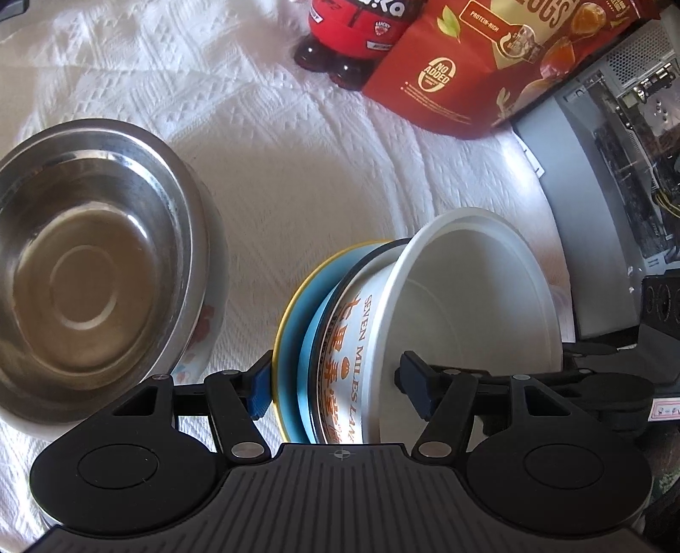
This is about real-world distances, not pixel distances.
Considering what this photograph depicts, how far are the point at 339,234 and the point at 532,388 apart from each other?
18.0 centimetres

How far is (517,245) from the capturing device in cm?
14.6

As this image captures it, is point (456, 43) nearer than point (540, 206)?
Yes

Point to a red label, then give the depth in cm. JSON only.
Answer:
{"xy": [352, 38], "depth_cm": 22.3}

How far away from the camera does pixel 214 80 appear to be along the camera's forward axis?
224 millimetres

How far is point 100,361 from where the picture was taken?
142 millimetres

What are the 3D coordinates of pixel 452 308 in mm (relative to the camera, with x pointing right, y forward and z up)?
(64, 175, -16)

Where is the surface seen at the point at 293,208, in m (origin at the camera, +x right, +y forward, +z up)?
(-0.035, 0.226, 0.052)

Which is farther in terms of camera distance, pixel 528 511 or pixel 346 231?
pixel 346 231

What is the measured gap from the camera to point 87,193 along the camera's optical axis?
147mm

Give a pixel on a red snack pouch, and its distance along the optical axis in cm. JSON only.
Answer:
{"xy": [480, 72], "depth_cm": 23.1}

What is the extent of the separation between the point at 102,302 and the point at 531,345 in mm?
252

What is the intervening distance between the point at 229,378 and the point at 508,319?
14.9cm

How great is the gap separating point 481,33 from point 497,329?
9.71 inches

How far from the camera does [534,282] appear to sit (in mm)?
150

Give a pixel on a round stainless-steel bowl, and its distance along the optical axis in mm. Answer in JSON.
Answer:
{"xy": [85, 264], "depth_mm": 148}

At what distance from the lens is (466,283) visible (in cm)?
16.7

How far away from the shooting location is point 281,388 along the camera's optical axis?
0.389 feet

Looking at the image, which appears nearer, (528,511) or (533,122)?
(528,511)

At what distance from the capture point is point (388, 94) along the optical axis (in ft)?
0.960
